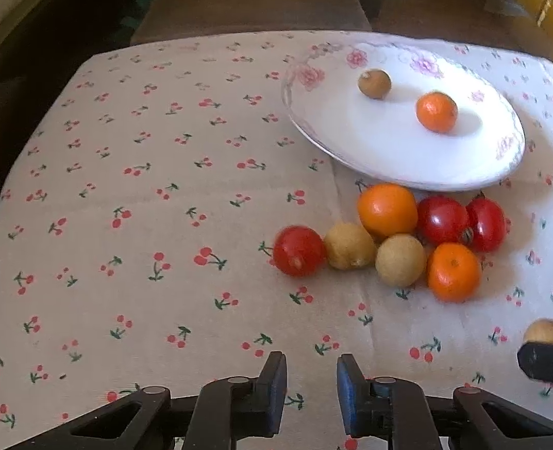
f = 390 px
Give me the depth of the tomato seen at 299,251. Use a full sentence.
As far as I can tell, the tomato seen at 299,251 is 19.9 centimeters from the camera.
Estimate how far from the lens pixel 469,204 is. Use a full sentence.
Seen from the camera, pixel 469,204 lies at a depth of 22.1 centimeters.
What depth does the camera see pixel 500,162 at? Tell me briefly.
The camera is separated from pixel 500,162 by 23.6 centimeters.
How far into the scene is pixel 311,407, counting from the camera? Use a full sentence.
From the viewpoint of this photo, pixel 311,407 is 17.0 centimeters away.
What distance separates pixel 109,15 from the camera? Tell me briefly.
Pixel 109,15 sits 53.0 centimeters from the camera.
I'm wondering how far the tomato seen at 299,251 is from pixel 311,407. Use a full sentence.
Measured point to point, pixel 311,407 and the tomato seen at 299,251 are 7.9 centimeters apart.
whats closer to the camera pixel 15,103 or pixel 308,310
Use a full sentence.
From the camera's viewpoint, the closer of pixel 15,103 and pixel 308,310 is pixel 308,310.
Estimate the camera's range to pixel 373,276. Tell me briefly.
The z-distance from the camera to pixel 373,276 is 21.2 centimeters.
